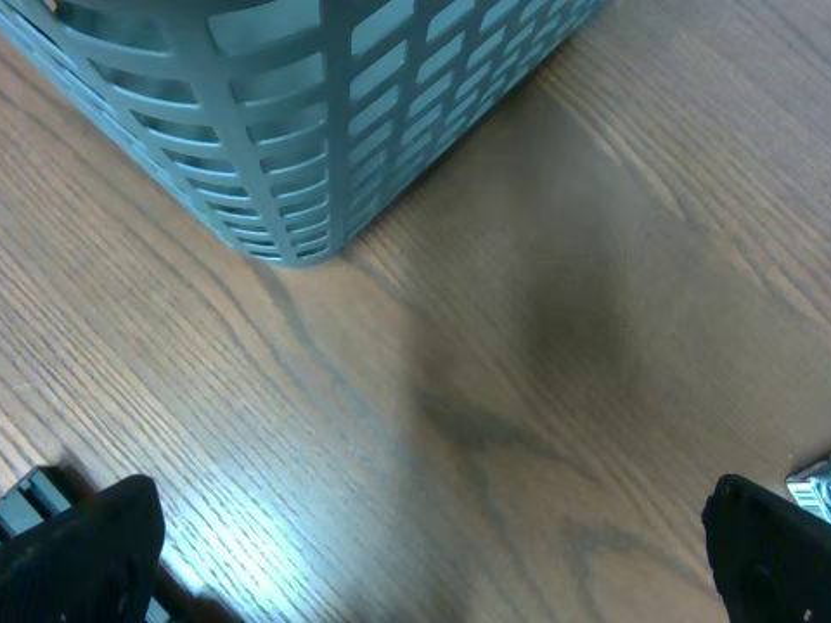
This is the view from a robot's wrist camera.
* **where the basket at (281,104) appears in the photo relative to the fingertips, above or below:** above
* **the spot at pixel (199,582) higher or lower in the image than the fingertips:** lower
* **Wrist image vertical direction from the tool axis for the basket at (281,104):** up
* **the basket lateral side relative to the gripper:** left
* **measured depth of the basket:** 16.8 cm
